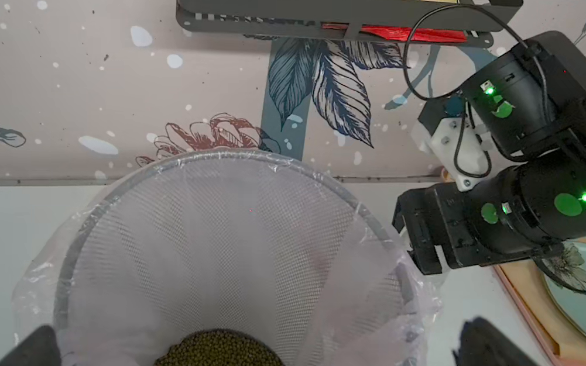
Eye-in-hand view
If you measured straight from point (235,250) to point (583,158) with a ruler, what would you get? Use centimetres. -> 29.5 cm
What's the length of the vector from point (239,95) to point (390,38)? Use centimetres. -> 28.4 cm
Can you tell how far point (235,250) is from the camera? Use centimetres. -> 41.7 cm
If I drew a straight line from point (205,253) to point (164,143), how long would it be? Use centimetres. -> 32.6 cm
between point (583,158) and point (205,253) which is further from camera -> point (205,253)
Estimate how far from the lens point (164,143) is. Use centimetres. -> 67.7 cm
